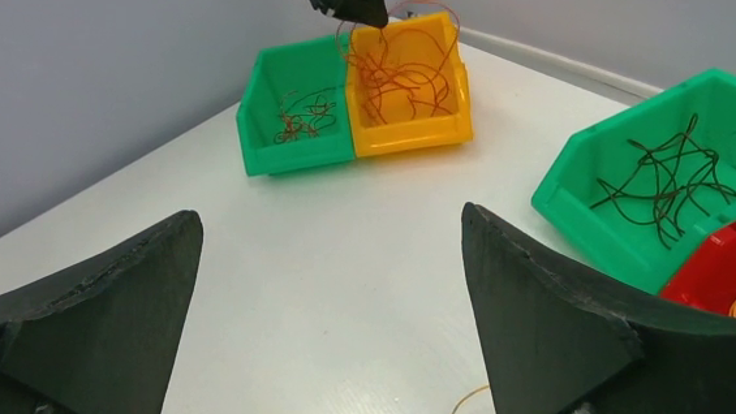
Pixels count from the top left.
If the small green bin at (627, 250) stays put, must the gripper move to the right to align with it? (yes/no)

Yes

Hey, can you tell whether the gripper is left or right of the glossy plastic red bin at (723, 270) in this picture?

Left

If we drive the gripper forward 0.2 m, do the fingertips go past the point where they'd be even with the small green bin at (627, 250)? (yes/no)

Yes

